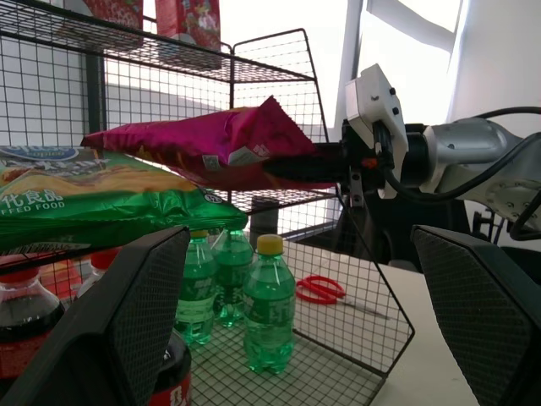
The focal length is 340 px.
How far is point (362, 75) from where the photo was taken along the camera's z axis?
0.241 meters

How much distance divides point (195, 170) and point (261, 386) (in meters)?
0.249

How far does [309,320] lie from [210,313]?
162 millimetres

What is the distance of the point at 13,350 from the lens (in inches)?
10.00

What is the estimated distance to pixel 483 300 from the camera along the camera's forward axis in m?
0.069

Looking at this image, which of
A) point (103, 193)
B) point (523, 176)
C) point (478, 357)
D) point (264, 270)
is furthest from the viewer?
point (264, 270)

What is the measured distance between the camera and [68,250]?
0.544 ft

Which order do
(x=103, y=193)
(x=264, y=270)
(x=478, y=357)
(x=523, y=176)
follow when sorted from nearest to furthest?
(x=478, y=357) → (x=103, y=193) → (x=523, y=176) → (x=264, y=270)

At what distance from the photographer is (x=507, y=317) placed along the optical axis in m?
0.063

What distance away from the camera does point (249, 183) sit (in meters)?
0.304

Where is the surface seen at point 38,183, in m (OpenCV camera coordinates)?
(-0.109, -0.011, 0.155)

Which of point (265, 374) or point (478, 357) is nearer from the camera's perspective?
point (478, 357)

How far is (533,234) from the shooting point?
27.9cm

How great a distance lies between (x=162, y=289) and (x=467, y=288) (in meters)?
0.071

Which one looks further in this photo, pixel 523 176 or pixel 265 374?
pixel 265 374

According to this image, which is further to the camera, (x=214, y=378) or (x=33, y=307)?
(x=214, y=378)

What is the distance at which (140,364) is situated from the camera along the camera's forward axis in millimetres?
67

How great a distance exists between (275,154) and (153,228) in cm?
12.8

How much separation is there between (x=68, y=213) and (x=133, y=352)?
0.347ft

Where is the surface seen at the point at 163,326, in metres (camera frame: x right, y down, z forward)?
(-0.026, 0.029, 0.080)

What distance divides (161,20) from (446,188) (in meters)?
0.348

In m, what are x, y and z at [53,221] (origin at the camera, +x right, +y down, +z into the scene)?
(-0.092, 0.006, 0.140)

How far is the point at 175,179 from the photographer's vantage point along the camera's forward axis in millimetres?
211
